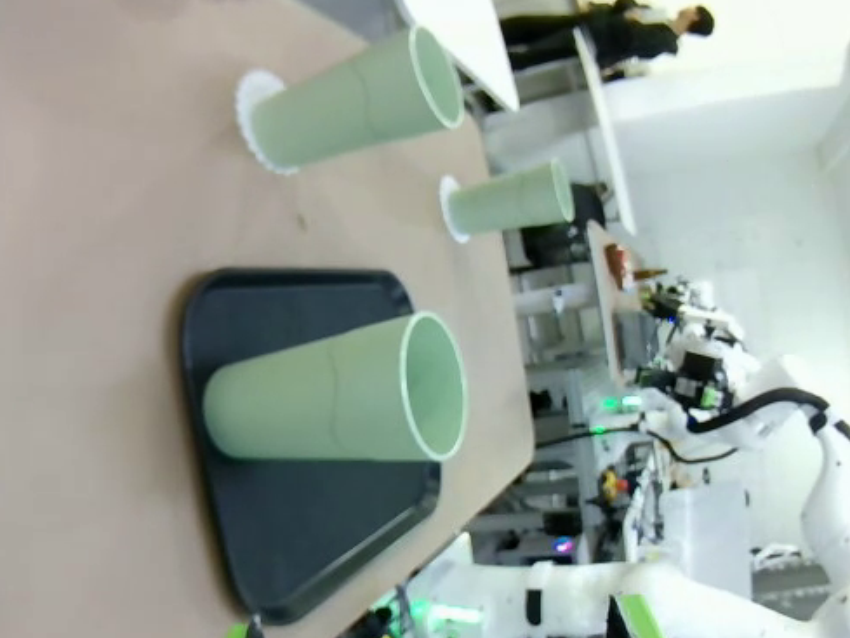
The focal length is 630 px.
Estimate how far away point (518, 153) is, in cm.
364.0
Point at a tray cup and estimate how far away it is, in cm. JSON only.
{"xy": [336, 414], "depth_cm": 35.1}
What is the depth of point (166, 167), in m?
0.402
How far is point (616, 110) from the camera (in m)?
3.367
